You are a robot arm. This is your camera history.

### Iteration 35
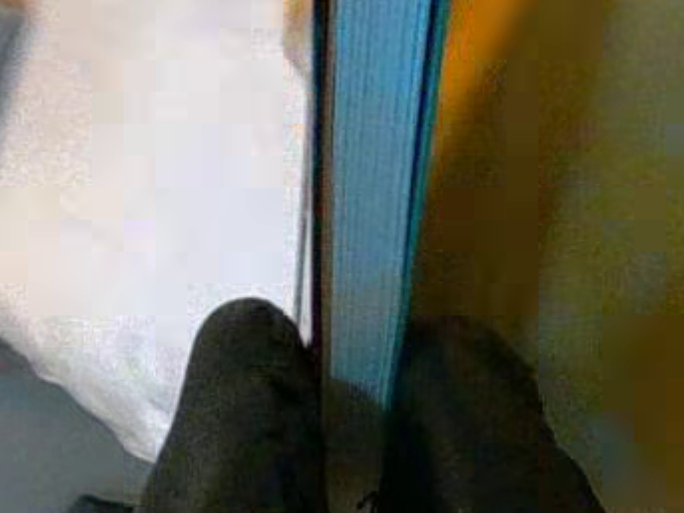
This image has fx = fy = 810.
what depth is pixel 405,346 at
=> 8.0 cm
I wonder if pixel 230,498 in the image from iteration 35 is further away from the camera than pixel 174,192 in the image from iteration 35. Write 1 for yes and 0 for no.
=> 0
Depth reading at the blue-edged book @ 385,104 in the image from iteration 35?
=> 6.8 cm

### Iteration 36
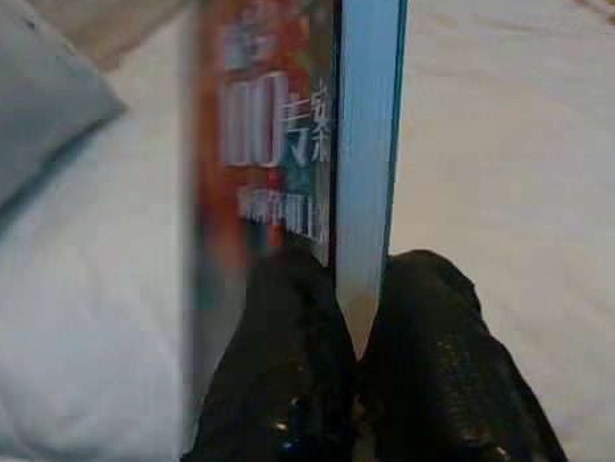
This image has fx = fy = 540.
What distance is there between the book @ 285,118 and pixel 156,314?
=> 30.5 cm
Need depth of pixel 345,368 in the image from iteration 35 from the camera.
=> 7.8 cm
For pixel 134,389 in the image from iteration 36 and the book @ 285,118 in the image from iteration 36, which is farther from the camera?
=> pixel 134,389 in the image from iteration 36
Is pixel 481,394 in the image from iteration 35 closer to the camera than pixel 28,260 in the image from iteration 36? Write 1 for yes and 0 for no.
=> 1
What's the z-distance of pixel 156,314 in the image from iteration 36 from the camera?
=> 39.2 cm
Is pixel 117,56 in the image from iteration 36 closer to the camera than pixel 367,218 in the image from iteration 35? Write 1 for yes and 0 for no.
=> 0
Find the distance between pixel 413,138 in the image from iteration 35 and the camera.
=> 6.9 cm
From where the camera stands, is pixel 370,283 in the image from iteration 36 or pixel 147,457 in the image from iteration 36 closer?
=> pixel 370,283 in the image from iteration 36
